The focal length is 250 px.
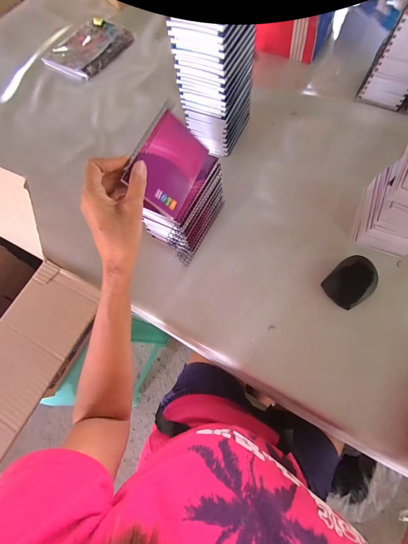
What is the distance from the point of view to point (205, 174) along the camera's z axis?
375 mm

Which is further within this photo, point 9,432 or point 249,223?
point 249,223

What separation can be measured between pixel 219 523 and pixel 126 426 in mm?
198

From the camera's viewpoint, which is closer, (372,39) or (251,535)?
(251,535)

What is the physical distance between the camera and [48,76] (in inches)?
25.01

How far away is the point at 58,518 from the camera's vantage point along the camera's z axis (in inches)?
6.43

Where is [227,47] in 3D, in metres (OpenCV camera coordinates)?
(0.034, -0.325, 0.361)

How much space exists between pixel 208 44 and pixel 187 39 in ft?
0.116

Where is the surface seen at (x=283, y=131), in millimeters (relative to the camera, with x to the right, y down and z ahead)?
(176, -310, 551)

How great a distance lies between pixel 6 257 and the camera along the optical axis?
0.496 m

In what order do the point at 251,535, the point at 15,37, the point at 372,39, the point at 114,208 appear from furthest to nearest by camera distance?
the point at 15,37, the point at 372,39, the point at 114,208, the point at 251,535

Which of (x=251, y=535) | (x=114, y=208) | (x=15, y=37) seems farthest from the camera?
(x=15, y=37)

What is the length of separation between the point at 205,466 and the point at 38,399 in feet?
0.840

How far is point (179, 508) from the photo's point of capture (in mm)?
183

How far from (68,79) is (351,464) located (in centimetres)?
127.5

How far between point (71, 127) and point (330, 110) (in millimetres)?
592

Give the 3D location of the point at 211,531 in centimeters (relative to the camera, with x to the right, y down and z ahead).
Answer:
(0.5, 18.4, 17.7)

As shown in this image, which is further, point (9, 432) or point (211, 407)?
point (211, 407)

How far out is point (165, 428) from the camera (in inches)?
16.50

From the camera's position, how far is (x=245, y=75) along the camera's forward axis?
45.2 cm

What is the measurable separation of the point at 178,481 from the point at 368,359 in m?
0.323

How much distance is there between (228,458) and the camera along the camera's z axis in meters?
0.241

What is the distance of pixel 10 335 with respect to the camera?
0.385 metres
